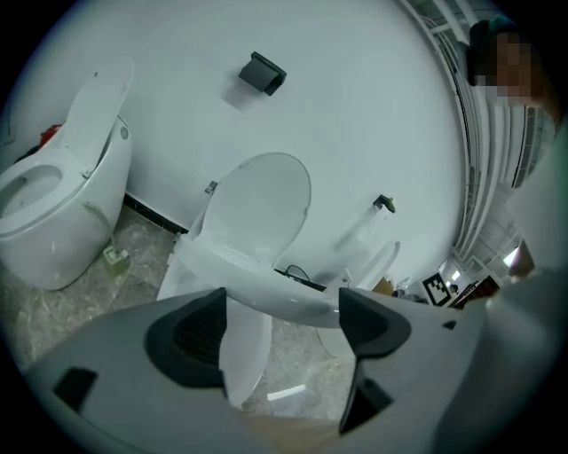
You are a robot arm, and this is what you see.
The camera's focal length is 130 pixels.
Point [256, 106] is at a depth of 49.4 cm.
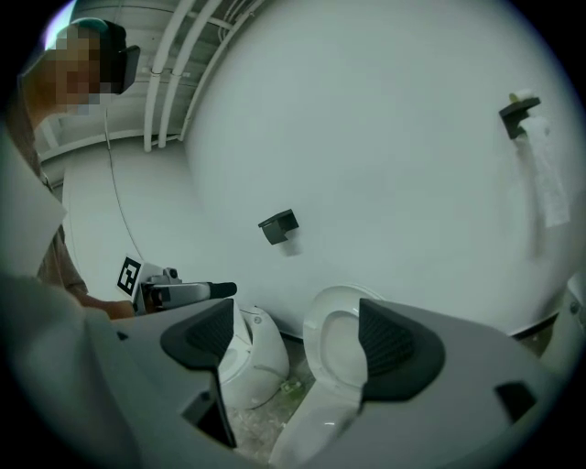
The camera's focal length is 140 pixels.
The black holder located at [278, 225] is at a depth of 62.8 cm.
